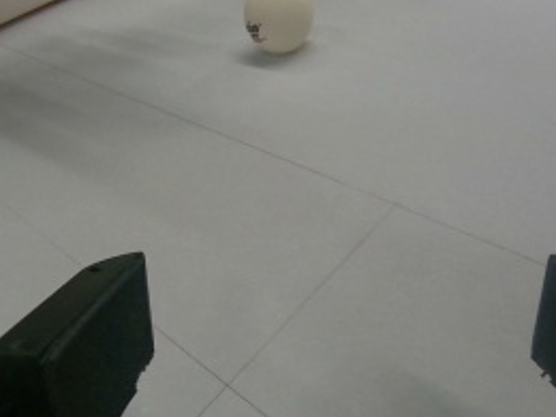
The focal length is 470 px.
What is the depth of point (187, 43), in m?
0.307
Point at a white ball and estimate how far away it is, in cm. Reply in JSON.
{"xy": [285, 26], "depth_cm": 25.5}
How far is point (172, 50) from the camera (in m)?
0.304
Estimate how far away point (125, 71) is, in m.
0.293
